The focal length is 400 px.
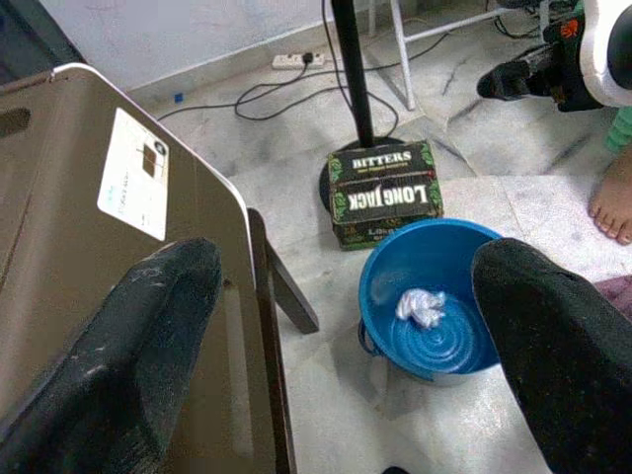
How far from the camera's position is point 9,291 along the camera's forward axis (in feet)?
0.578

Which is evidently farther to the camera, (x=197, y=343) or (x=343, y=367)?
(x=343, y=367)

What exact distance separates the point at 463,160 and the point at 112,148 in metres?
0.927

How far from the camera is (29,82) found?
26.6 cm

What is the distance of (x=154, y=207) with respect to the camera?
0.897 feet

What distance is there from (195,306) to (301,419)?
78.8cm

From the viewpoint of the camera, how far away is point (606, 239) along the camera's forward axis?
2.842ft

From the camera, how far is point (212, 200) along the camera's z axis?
355mm

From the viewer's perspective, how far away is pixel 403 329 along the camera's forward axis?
835 millimetres

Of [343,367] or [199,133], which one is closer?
[343,367]

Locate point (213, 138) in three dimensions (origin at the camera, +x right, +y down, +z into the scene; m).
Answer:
(-0.325, -0.300, 1.239)

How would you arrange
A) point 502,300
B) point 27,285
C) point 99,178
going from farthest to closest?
point 99,178, point 27,285, point 502,300

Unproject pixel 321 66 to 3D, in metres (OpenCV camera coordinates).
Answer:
(0.007, -0.560, 1.326)

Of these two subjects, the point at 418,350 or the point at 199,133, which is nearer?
the point at 418,350

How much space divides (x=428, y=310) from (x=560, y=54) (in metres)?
0.626

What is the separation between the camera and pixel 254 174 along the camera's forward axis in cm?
113.4

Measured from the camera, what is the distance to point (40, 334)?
0.584ft

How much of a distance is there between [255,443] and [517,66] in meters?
0.315

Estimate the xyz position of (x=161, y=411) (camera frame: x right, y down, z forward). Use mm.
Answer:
(-27, 30, 69)

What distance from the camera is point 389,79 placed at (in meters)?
1.228

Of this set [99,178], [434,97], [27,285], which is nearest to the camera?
[27,285]

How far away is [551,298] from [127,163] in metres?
0.268

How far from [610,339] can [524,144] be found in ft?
3.617
